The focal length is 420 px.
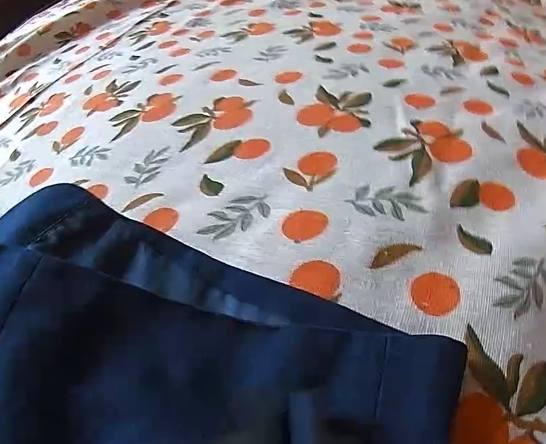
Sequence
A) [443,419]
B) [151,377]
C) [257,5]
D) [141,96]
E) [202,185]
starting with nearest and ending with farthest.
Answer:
[443,419], [151,377], [202,185], [141,96], [257,5]

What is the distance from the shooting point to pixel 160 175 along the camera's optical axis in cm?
22.2

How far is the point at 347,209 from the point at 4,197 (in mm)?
228

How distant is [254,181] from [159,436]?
129 millimetres

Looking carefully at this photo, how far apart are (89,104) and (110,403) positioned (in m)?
0.270

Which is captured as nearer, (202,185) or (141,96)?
(202,185)

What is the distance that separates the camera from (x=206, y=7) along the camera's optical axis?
45.0 cm

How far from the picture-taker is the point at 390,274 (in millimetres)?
151

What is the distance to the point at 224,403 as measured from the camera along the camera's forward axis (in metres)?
0.115

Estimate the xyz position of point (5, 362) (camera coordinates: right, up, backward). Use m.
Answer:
(-0.094, -0.044, -0.116)

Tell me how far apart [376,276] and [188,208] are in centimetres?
9.6

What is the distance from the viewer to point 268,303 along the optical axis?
0.142 m

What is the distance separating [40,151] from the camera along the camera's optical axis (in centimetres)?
27.5

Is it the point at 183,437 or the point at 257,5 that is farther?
the point at 257,5

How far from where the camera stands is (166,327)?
134 mm

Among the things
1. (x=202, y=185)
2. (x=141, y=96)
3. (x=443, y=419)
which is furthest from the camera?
(x=141, y=96)

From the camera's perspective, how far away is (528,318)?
12.7cm

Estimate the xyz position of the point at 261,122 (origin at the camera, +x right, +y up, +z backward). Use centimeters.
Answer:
(-0.7, 5.9, -24.3)

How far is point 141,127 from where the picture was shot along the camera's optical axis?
265 millimetres

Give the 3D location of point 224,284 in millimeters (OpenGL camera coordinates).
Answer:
(-18, -23, -150)

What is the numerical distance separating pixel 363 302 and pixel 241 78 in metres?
0.208

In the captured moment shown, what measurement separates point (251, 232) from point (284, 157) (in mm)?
54

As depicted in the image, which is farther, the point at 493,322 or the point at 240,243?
the point at 240,243
